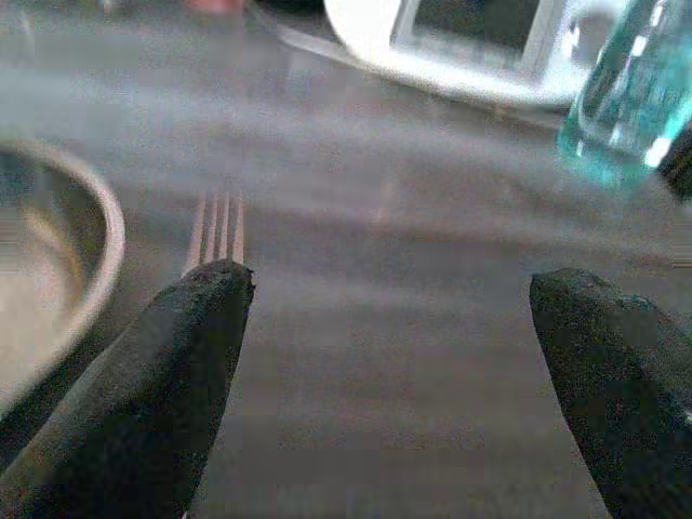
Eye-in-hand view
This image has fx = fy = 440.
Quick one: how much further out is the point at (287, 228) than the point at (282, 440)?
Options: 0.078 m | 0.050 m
0.078 m
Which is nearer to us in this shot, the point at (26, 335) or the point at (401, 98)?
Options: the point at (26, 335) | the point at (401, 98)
the point at (26, 335)
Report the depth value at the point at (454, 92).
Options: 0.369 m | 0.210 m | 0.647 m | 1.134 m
0.369 m
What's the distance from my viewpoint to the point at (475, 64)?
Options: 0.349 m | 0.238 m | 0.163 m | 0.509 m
0.349 m
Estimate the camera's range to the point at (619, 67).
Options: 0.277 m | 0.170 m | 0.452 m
0.277 m
